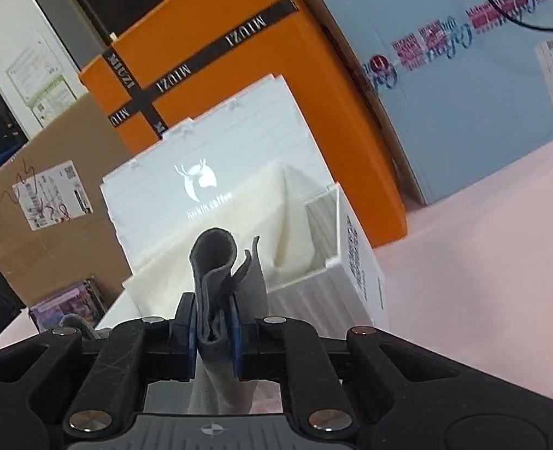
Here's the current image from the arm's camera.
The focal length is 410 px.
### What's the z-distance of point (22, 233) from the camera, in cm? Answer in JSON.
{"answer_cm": 54}

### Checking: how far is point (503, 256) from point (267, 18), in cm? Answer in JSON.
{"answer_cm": 26}

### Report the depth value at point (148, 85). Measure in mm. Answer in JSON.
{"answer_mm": 340}

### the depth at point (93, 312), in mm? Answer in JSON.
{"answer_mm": 561}

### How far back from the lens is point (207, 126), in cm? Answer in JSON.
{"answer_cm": 34}

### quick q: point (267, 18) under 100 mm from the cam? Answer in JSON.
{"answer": false}

